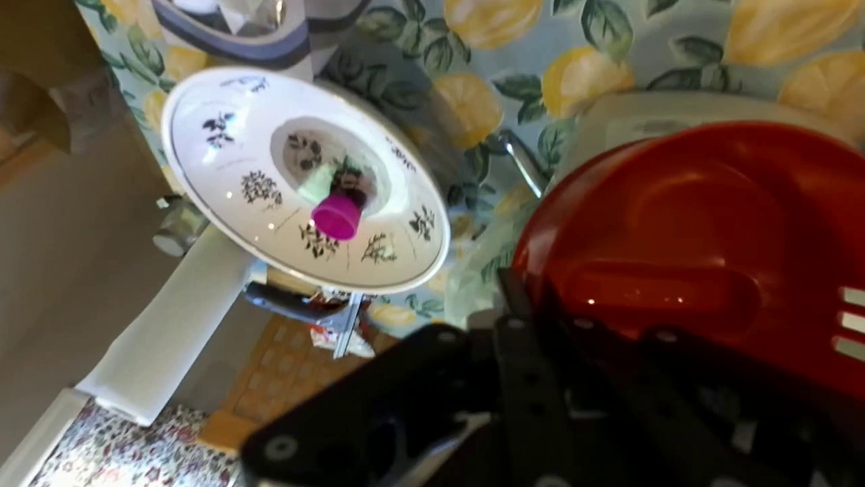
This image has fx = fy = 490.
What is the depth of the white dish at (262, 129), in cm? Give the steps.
Real size ≈ 32.7 cm
Opposite edges: (172, 90), (442, 263)
Size in the image = √((442 - 172)² + (263 - 90)²) = 321 px
Distance = focal length × real size / size in the image = 490 × 32.7 / 321 = 49.9 cm
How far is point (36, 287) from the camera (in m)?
1.812
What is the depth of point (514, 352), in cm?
10.8
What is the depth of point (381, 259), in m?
0.663
